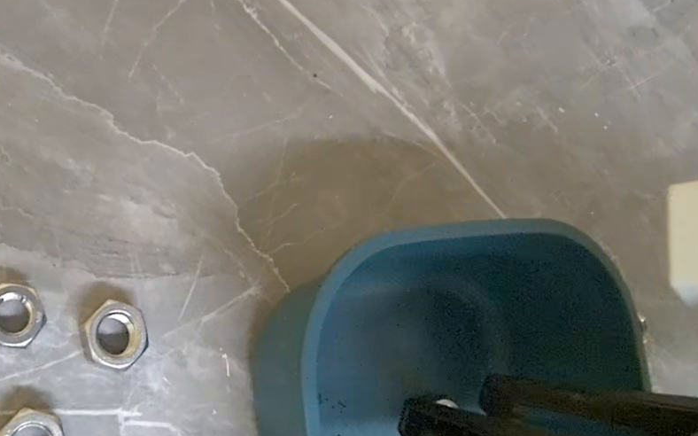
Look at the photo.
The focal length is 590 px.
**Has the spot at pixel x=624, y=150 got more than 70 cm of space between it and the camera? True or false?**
false

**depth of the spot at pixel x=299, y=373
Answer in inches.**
7.6 in

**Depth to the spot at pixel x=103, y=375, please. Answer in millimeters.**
213 mm

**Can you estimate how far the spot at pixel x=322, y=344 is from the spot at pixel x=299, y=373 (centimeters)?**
7.6 cm

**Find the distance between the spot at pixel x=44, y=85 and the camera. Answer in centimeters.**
22.4 cm

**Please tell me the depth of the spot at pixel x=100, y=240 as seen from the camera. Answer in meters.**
0.223 m

